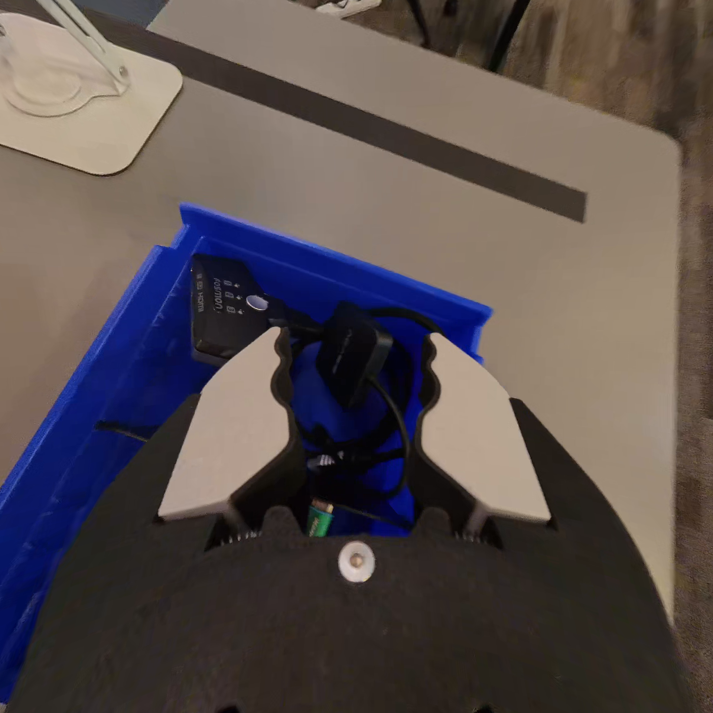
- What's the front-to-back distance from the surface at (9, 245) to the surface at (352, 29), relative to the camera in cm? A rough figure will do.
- 12 centimeters
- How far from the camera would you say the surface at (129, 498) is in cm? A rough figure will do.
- 6 centimeters
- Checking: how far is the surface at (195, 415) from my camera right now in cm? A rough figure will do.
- 8 centimeters
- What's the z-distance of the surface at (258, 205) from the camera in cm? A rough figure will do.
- 31 centimeters
